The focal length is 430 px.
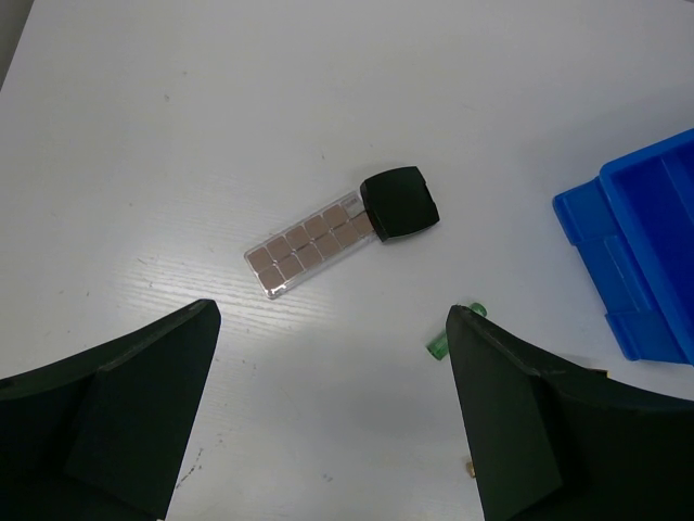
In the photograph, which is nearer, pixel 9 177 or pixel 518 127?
pixel 9 177

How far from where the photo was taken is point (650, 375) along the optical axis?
17.23 inches

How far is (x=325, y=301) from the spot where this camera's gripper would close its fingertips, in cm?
26.4

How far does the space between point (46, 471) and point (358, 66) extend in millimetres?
465

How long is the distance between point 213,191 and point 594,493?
1.333ft

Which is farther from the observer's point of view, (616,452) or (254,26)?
(254,26)

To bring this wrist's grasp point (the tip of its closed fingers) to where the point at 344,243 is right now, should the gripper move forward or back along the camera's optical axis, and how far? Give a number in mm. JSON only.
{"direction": "forward", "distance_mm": 264}

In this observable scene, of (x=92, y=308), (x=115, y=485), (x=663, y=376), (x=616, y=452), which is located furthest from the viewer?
(x=663, y=376)

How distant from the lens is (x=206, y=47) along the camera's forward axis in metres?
0.44

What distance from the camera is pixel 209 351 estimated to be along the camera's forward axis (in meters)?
0.15

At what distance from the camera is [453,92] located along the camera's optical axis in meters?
0.47

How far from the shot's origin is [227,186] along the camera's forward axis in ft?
1.38

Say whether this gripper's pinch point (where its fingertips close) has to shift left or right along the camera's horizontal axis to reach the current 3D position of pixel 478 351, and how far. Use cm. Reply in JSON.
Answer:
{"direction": "right", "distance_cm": 4.2}

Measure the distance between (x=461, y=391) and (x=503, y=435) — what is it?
0.118 ft

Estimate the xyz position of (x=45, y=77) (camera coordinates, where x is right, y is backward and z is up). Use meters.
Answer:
(-0.300, -0.419, 0.186)

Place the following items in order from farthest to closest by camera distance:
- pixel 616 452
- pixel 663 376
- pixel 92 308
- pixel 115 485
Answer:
pixel 663 376 > pixel 92 308 > pixel 115 485 > pixel 616 452

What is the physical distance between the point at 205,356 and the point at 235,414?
0.899 feet

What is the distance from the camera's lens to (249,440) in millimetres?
385

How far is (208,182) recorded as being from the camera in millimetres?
419

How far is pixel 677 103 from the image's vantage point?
49.6 cm

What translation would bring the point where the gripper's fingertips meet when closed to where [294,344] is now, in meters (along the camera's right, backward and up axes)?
(-0.044, -0.253, -0.059)

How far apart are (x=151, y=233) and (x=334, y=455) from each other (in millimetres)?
270

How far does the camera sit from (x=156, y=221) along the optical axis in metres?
0.41

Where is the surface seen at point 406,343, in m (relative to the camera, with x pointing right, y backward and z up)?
(0.057, -0.414, -0.077)

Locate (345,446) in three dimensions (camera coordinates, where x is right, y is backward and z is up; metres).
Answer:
(-0.002, -0.393, -0.168)

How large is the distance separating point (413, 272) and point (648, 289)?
207 millimetres

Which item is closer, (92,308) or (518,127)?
(92,308)
